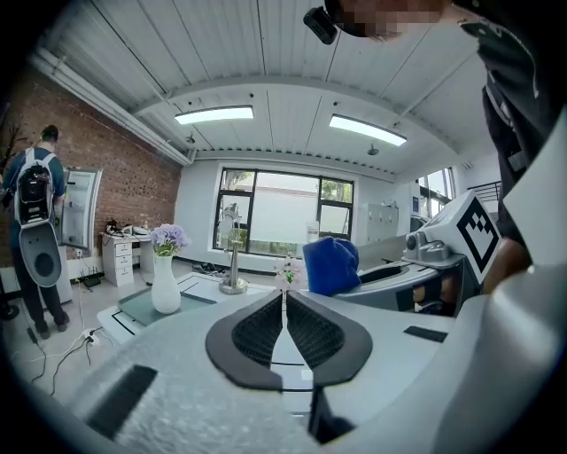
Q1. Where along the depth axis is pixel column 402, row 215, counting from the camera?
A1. 277.8 centimeters

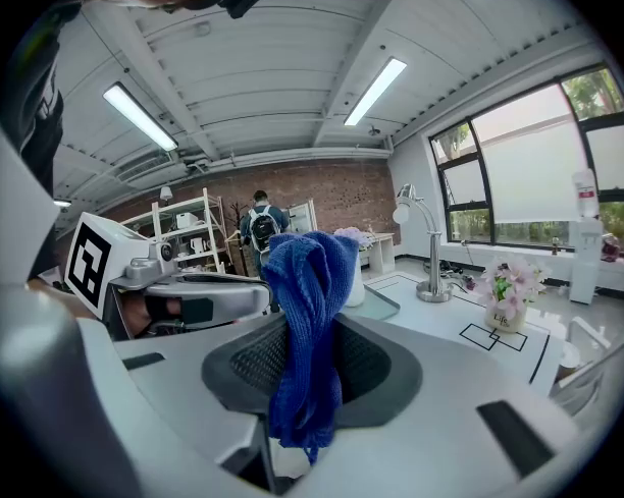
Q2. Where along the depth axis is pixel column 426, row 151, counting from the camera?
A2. 228.2 centimeters

